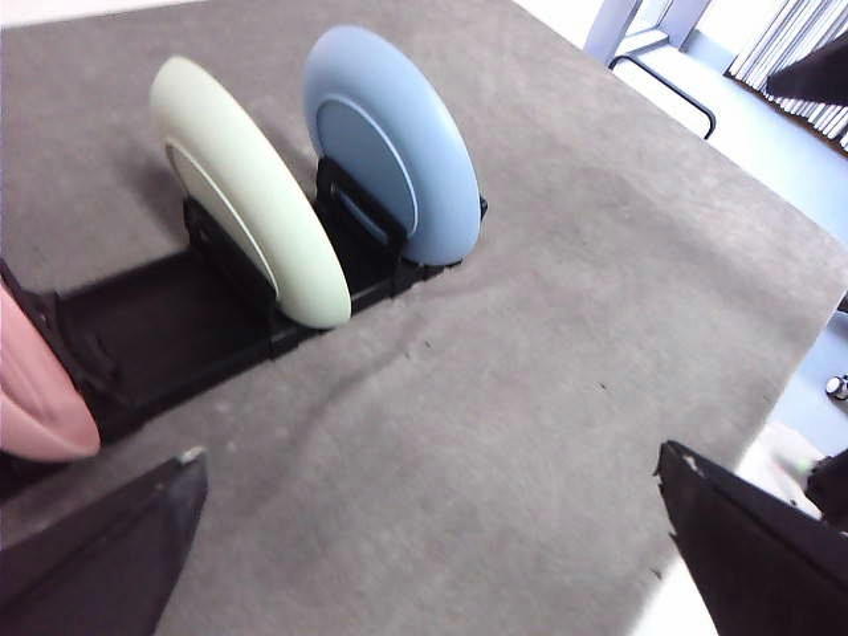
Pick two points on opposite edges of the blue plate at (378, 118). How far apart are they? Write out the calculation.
Real size ≈ 18.0 cm
Edges: (314, 47), (476, 240)
Size in pixels = √((476 - 314)² + (240 - 47)²) = 252 px
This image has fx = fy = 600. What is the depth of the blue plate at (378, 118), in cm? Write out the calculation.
Distance from the camera = focal length · real size / size in pixels = 600 · 18.0 / 252 = 42.9 cm
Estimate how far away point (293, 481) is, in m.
0.406
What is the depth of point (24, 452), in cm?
28.0
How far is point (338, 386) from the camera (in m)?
0.461
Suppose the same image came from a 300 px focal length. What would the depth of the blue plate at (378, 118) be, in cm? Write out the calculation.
Distance from the camera = focal length · real size / size in pixels = 300 · 18.0 / 252 = 21.4 cm
